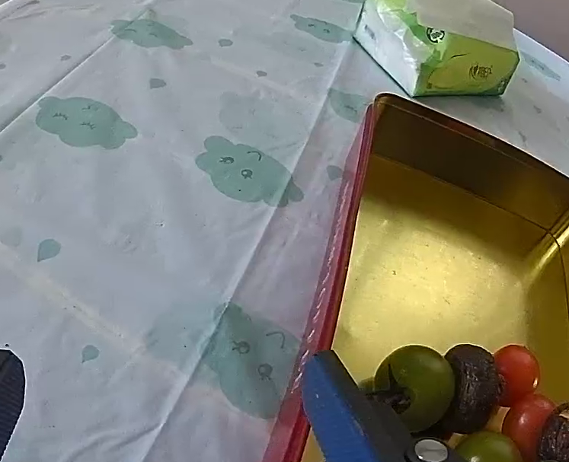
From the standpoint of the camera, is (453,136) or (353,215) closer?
(353,215)

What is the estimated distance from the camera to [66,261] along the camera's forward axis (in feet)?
0.675

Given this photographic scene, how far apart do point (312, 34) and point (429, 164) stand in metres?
0.181

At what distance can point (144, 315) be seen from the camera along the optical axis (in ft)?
0.658

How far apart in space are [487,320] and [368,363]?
0.087m

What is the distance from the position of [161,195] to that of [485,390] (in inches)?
7.39

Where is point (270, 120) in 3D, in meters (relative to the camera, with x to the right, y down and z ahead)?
(-0.007, -0.073, 0.306)

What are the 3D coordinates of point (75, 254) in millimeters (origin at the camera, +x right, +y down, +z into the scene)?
(-100, 12, 209)

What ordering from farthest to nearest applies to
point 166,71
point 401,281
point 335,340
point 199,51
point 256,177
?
point 199,51
point 166,71
point 256,177
point 401,281
point 335,340

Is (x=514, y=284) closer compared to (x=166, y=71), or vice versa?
(x=514, y=284)

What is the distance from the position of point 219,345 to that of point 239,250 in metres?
0.054

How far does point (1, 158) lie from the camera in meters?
0.232

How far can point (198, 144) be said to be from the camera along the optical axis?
27.6cm

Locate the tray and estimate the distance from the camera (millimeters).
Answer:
(471, 266), 271 millimeters

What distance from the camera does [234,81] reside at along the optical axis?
32.6 cm

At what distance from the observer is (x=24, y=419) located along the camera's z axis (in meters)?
0.156

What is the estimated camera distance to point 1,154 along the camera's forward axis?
234mm

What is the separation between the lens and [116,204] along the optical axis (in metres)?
0.234
